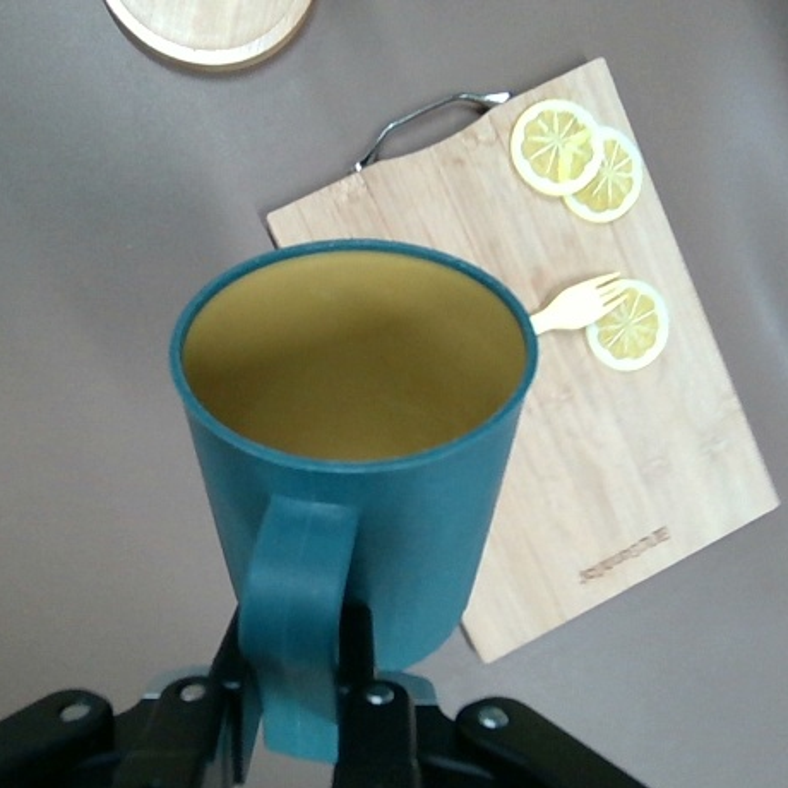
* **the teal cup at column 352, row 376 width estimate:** 6.7 centimeters
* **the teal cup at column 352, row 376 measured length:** 10.8 centimeters
